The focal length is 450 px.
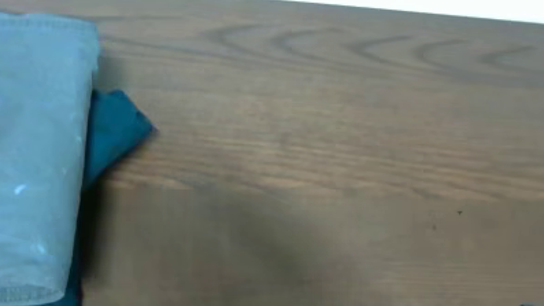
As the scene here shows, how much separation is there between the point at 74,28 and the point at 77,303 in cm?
25.9

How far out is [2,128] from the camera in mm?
355

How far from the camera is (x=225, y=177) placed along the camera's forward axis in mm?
483

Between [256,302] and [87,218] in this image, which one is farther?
[87,218]

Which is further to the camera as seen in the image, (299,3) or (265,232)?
(299,3)

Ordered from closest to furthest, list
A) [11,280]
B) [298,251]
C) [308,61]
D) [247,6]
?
[11,280]
[298,251]
[308,61]
[247,6]

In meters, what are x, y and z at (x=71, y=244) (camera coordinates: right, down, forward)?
(-0.147, 0.068, 0.331)

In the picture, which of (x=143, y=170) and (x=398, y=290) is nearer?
(x=398, y=290)

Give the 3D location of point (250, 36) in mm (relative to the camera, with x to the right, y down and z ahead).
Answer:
(-30, -162, 632)

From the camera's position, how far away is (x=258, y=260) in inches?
16.79

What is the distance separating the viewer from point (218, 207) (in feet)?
1.507

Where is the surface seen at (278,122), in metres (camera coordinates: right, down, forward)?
(0.009, -0.036, 0.537)

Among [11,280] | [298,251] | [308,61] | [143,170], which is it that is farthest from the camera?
[308,61]

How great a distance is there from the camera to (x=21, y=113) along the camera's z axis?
1.205 feet

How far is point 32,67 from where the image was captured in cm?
40.1

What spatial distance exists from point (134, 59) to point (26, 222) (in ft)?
1.042

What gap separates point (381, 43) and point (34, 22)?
44.0cm

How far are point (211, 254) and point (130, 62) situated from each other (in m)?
0.289

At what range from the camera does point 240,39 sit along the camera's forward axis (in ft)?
2.055

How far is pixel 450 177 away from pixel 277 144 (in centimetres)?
20.4

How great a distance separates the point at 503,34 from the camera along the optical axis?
685 millimetres

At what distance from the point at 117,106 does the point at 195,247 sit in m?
0.161

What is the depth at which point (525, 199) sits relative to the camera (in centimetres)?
49.4
